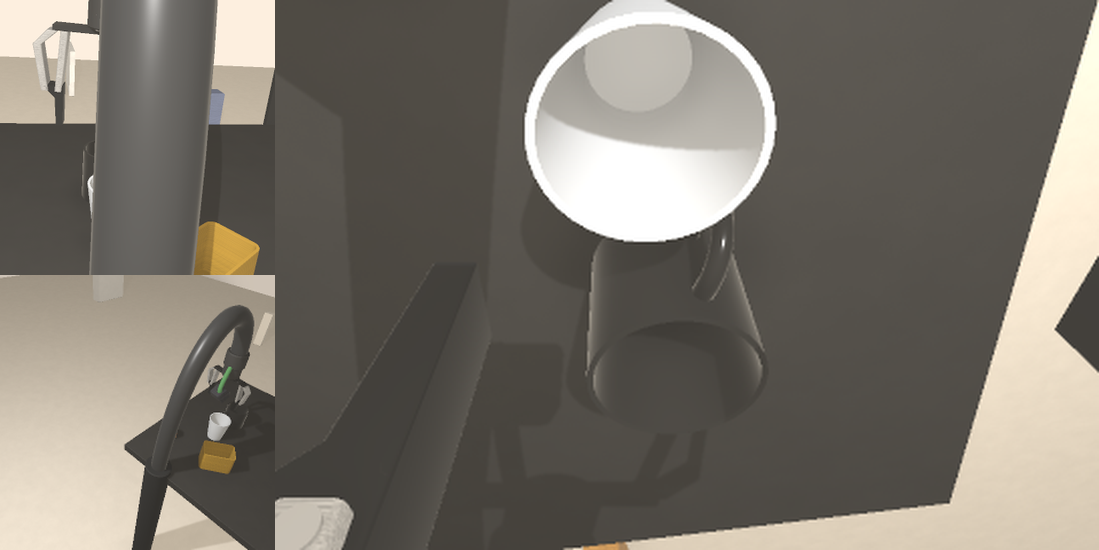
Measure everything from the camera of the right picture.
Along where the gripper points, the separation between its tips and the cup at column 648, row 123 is 14.9 centimetres.
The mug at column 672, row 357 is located 21.3 centimetres from the end effector's fingertips.
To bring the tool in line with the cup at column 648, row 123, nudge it left.
